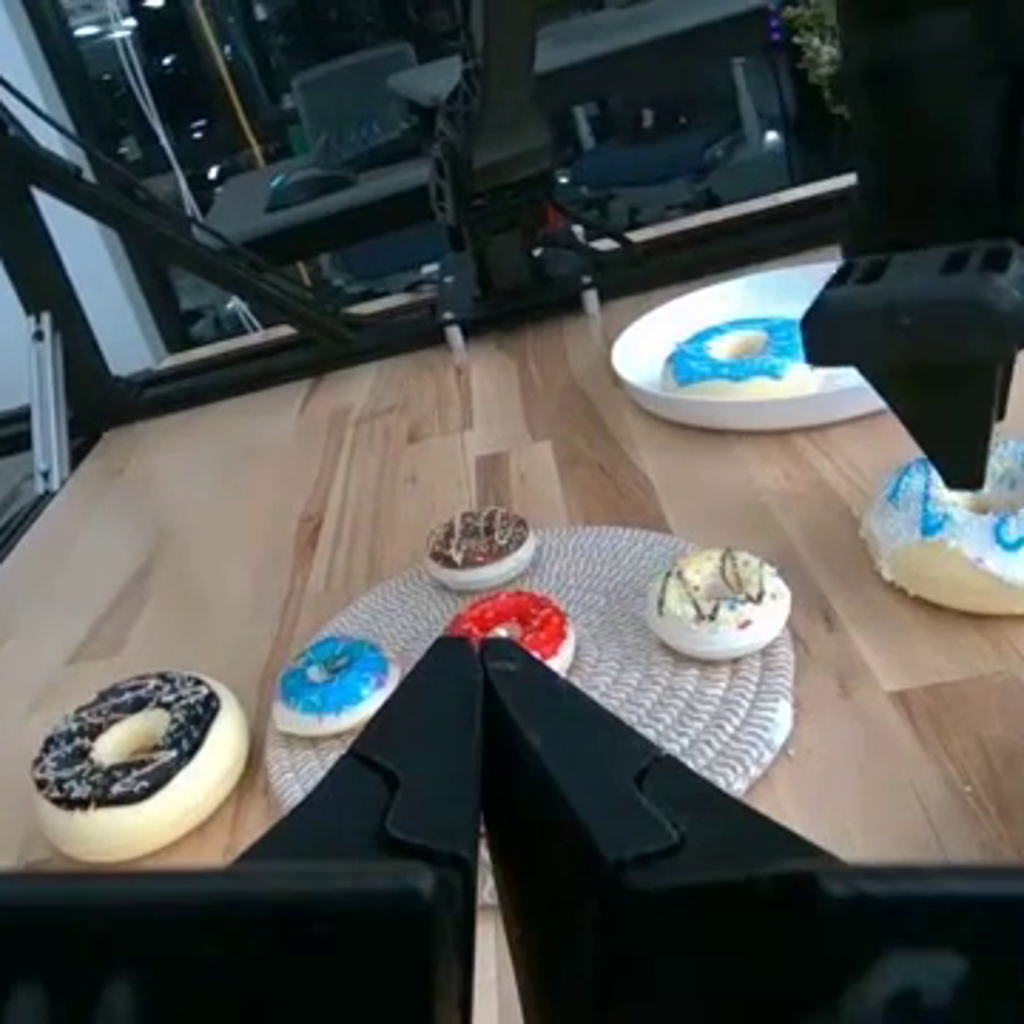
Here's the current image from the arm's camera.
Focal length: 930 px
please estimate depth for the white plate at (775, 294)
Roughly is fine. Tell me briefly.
Along the camera's viewing axis, the white plate at (775, 294) is 58 cm out.

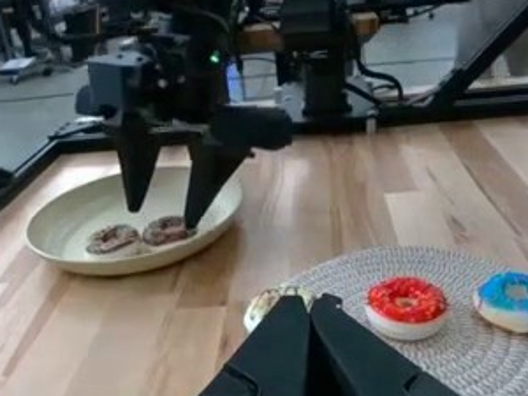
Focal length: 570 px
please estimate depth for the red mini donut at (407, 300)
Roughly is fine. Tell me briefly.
Along the camera's viewing axis, the red mini donut at (407, 300) is 37 cm out.

